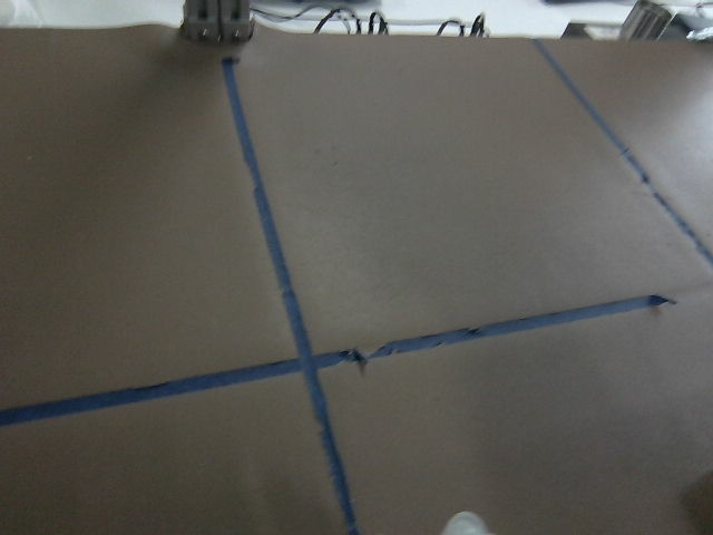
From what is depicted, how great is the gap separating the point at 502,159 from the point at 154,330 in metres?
0.361

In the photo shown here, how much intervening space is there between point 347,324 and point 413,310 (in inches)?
2.12

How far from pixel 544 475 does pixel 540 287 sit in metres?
0.154

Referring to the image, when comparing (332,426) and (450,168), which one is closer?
(332,426)

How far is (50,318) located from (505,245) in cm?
34.9

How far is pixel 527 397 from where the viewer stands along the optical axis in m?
0.367

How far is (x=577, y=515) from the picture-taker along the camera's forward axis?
32.5 centimetres

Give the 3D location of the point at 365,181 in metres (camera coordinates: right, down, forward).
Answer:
(0.008, -0.080, 0.462)

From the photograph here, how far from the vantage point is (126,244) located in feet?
1.236

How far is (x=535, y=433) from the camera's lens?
13.87 inches

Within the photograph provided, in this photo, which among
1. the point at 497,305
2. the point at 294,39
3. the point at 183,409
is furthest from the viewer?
the point at 294,39

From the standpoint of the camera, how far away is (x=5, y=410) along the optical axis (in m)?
0.297

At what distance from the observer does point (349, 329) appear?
0.370 metres

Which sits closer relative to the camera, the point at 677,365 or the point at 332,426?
the point at 332,426

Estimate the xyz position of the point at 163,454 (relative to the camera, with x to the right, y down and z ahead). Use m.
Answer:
(-0.112, 0.106, 0.300)

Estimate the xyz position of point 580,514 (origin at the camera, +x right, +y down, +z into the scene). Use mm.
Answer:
(141, 154, 326)

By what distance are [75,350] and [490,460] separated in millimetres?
273

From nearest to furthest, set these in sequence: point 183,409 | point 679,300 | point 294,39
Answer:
1. point 183,409
2. point 679,300
3. point 294,39

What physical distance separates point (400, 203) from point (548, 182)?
0.163 metres

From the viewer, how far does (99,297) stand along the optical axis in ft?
1.145

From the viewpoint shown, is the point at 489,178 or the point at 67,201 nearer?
the point at 67,201

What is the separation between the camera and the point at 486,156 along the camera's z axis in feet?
1.686

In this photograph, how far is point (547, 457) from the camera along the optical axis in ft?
1.128
